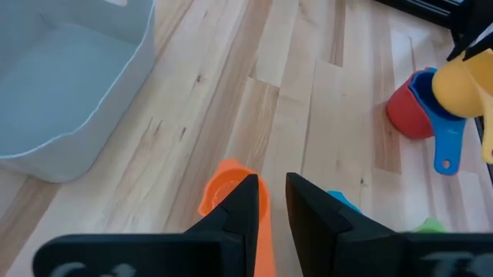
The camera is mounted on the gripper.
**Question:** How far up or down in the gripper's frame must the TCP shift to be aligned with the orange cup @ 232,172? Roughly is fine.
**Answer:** 5 centimeters down.

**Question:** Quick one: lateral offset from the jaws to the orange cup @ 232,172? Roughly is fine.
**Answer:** 3 centimeters to the left.

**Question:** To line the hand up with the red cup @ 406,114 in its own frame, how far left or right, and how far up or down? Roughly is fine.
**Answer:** 19 centimeters to the right, 2 centimeters down.

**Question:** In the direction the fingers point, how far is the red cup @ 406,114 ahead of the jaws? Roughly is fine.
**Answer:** 22 centimeters.

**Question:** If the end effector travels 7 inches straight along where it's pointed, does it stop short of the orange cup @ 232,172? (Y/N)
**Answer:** N.

